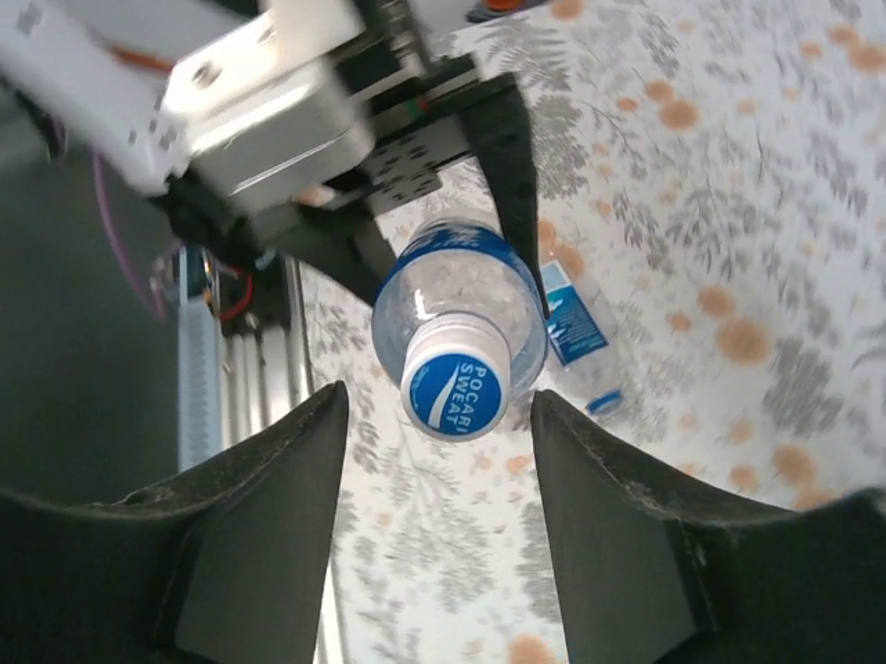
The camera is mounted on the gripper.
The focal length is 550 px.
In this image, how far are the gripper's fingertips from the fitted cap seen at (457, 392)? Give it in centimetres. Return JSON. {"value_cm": 0.7}
